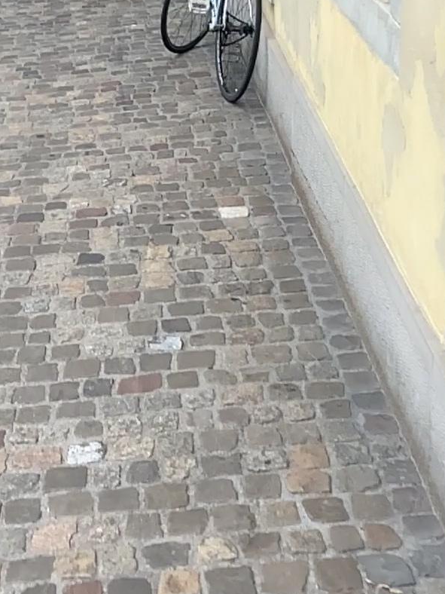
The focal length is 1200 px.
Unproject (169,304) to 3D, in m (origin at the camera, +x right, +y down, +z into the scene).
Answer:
(-0.16, 0.02, 3.53)

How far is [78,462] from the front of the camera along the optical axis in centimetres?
282

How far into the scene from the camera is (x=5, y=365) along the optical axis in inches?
128

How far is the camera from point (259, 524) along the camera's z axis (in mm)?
2582

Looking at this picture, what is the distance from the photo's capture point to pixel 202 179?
14.6 feet

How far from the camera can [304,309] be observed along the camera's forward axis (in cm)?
349

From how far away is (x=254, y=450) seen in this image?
9.31ft

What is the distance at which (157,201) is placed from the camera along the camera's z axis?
14.0 feet

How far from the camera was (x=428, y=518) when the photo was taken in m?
2.57

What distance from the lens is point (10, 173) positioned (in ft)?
15.1
